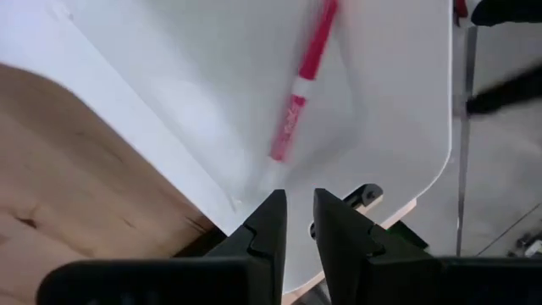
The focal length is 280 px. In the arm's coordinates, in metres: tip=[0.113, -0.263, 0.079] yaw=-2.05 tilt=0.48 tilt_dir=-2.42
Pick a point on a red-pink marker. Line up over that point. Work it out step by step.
Red-pink marker: pixel (295, 93)
Going straight down, the gripper lands at: (233, 119)
Error right in the picture: about 0.045 m
Error up in the picture: about 0.012 m
Picture right, in the arm's axes = (cos(yaw), sin(yaw)) = (cos(-2.05), sin(-2.05)) = (-0.461, -0.887)
Picture up, in the arm's axes = (-sin(yaw), cos(yaw)) = (0.887, -0.461)
Move = error right * picture right + error up * picture up = 0.045 * (-0.461, -0.887) + 0.012 * (0.887, -0.461) = (-0.010, -0.045) m
Target = tip + move = (0.113, -0.263) + (-0.010, -0.045) = (0.103, -0.308) m
Length of the move = sqrt((-0.010)^2 + (-0.045)^2) = 0.046 m
Lined up already (within 0.02 m)? 0.046 >= 0.02, so no
